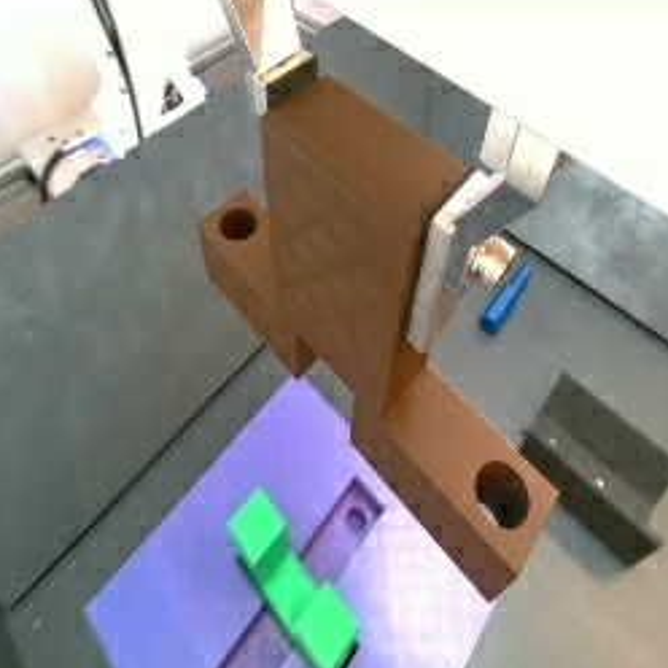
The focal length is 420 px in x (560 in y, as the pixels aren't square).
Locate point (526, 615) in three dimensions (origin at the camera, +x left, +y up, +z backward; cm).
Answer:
(-17.0, -18.6, -37.2)

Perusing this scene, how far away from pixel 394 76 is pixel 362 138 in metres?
0.537

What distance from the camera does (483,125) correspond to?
24.01 inches

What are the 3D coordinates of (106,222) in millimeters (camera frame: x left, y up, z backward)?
(218, 80, -397)

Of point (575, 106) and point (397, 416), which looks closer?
point (575, 106)

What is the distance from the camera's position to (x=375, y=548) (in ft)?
1.134

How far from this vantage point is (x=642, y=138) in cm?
6.1

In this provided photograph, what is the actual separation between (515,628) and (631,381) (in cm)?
27.1

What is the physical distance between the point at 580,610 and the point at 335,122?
1.313 ft

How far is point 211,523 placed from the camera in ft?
1.151

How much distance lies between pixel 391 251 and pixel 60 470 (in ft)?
1.281

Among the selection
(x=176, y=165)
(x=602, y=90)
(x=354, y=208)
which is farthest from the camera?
(x=176, y=165)

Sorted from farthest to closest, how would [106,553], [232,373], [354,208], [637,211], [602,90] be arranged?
1. [637,211]
2. [232,373]
3. [106,553]
4. [354,208]
5. [602,90]

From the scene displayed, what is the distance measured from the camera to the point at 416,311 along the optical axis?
132 mm

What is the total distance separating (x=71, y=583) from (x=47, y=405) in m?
0.124

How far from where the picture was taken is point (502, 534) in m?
0.151

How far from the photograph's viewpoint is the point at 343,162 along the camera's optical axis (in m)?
0.125

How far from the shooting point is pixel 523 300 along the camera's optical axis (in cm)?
54.8

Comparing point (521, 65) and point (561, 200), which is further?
point (561, 200)

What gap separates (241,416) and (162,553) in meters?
0.144

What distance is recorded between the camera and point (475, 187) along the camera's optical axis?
11.2 centimetres

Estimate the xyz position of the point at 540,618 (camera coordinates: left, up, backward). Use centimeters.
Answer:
(-18.2, -18.8, -37.1)

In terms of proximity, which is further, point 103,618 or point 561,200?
point 561,200
